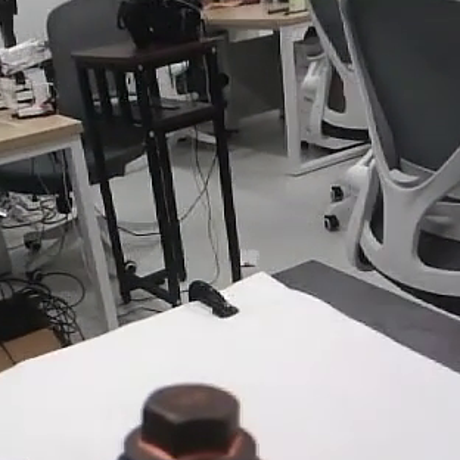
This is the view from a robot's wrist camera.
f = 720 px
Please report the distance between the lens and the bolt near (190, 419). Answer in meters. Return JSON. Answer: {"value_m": 0.104}
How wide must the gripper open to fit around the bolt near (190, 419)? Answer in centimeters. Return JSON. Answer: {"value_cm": 1.4}
